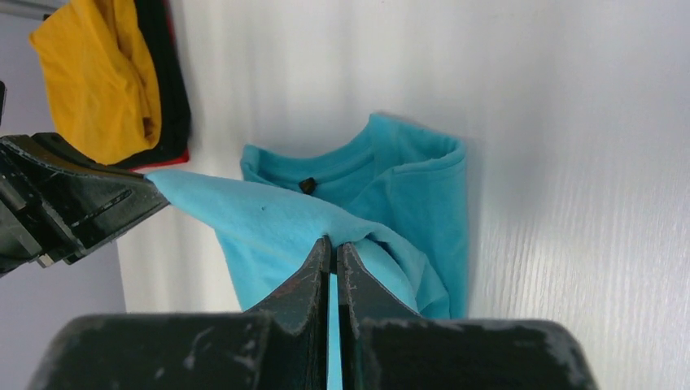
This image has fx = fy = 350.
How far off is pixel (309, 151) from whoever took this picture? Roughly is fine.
30 centimeters
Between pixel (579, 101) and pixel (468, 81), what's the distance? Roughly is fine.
6 centimeters
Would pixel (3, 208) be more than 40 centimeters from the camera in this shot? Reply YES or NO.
NO
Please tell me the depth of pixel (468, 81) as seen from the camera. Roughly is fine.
21 centimeters
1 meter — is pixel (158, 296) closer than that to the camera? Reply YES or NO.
YES
